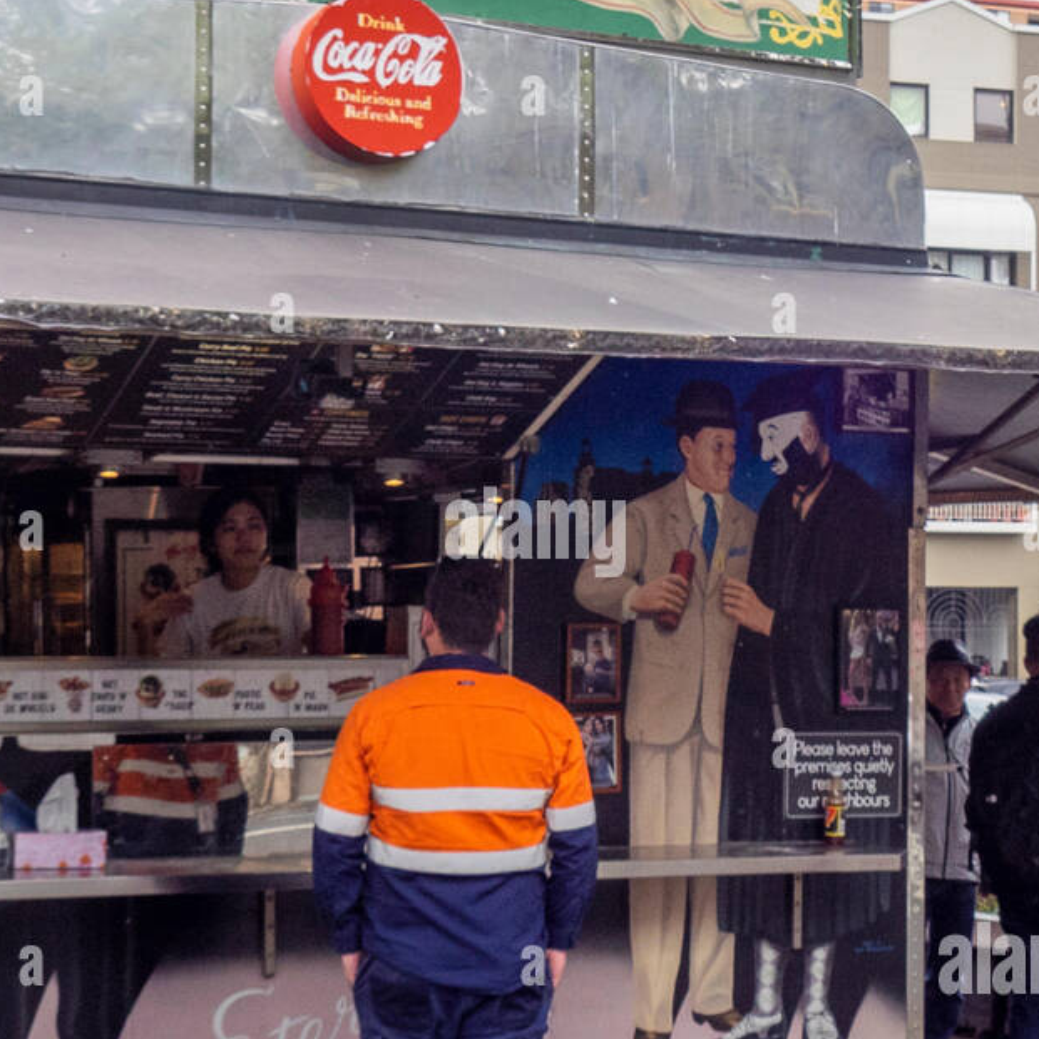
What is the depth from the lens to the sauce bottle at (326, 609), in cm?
743.0
